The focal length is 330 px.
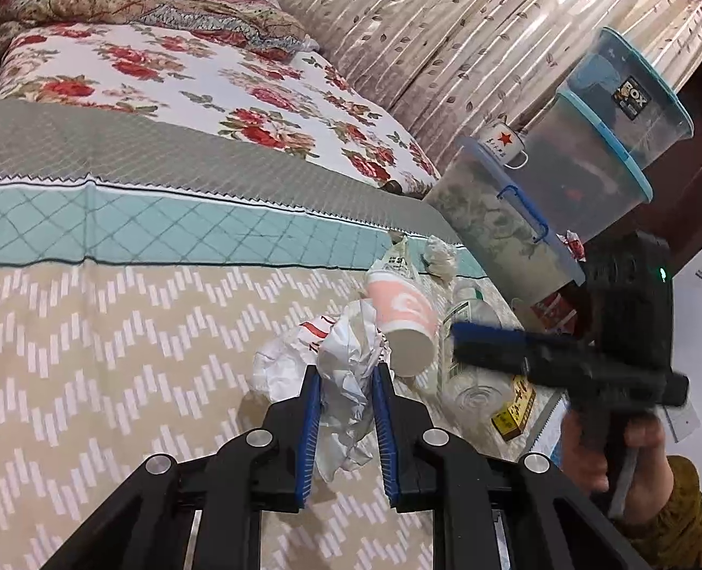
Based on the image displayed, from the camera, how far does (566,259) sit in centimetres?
67.4

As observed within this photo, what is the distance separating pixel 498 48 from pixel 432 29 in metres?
0.318

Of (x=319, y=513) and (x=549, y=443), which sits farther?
(x=549, y=443)

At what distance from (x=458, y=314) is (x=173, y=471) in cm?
32.9

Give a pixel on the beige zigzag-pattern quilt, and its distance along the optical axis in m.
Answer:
(87, 367), 0.124 m

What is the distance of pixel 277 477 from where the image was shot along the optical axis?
0.066 metres

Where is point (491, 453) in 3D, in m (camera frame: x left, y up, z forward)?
(-0.148, -0.175, 0.293)

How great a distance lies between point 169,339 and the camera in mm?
170

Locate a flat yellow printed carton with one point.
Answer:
(515,410)

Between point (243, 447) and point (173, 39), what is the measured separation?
1227 mm

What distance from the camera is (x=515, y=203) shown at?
696 millimetres

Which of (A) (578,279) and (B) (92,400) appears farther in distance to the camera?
(A) (578,279)

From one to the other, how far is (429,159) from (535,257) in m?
0.878

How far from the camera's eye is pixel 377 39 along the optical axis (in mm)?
1318

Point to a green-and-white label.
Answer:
(453, 367)

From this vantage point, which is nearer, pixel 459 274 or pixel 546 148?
pixel 459 274

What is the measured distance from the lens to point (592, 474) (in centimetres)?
16.3

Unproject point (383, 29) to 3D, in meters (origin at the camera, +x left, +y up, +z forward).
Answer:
(-0.164, 1.268, 1.278)

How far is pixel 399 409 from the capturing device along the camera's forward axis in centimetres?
9.3

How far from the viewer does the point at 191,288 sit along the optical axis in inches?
7.97
